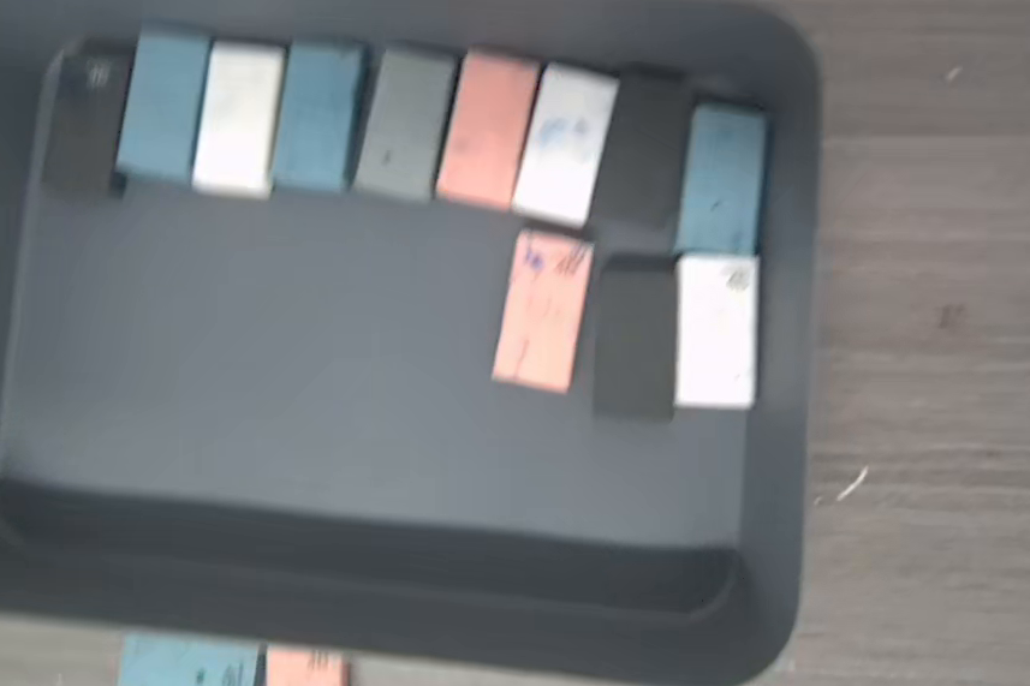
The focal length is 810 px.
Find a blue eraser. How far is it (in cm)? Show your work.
Position in the image: (720, 210)
Opposite edges: (715, 253), (731, 106)
Size in the image = √((731 - 715)² + (253 - 106)²) = 148 px
True size ≈ 4.5 cm
Distance from the camera = focal length · true size / size in the image = 810 · 4.5 / 148 = 24.6 cm
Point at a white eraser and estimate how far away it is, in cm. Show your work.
Position in the image: (576, 95)
Opposite edges: (545, 221), (582, 69)
Size in the image = √((582 - 545)² + (221 - 69)²) = 156 px
True size ≈ 4.8 cm
Distance from the camera = focal length · true size / size in the image = 810 · 4.8 / 156 = 24.9 cm
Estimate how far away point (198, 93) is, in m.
0.271
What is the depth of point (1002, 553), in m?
0.259
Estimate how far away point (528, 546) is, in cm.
26.4
